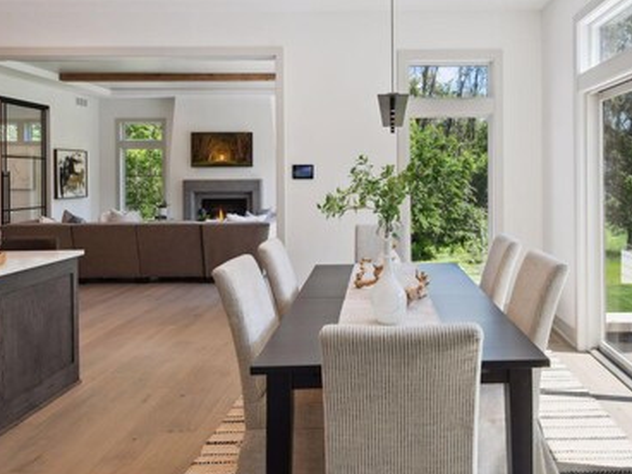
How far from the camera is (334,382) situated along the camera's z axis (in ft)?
4.78

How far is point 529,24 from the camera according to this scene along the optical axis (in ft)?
15.0

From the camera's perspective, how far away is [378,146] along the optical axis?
16.0 ft

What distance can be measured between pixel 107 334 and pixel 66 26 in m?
2.71

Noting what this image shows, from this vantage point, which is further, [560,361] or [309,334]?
[560,361]

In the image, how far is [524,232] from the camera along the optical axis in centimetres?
470

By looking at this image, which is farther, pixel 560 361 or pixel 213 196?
pixel 213 196

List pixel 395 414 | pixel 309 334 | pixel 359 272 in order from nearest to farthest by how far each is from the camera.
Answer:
pixel 395 414, pixel 309 334, pixel 359 272

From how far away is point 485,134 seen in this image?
4.81 metres

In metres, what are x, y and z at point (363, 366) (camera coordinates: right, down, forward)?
(0.13, 0.33, 1.43)

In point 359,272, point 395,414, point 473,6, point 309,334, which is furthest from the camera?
point 473,6

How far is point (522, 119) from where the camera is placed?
4.63 meters

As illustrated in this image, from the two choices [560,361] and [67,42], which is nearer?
[560,361]

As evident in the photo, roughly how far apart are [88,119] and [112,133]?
1.54 feet

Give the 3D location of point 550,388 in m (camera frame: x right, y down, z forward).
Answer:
(1.41, 0.91, 3.21)

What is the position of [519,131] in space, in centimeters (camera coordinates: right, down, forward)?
(182, -94, 464)

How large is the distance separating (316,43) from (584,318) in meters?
3.23

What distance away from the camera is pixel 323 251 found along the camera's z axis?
5059 millimetres

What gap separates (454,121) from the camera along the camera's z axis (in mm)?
4853

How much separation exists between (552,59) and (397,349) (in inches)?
151

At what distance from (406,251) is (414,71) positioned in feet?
5.41

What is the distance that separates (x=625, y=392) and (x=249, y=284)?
2.38 metres

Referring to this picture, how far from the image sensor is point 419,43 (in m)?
4.72
